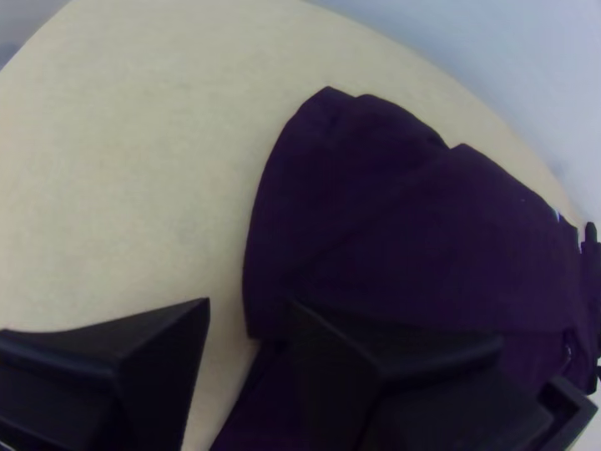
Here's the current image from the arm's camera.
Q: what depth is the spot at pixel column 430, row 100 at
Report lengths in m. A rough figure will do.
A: approx. 0.26 m
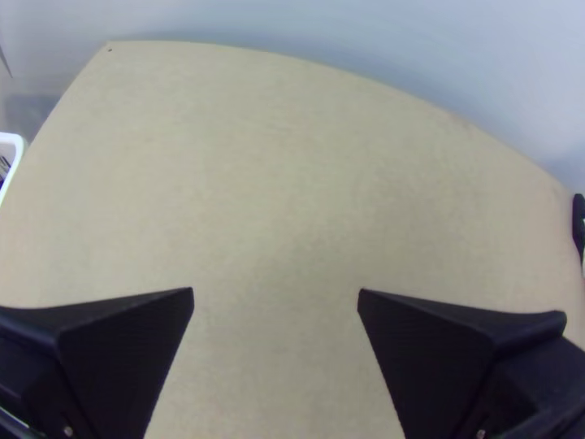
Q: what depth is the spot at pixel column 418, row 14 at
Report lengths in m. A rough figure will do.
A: approx. 0.28 m
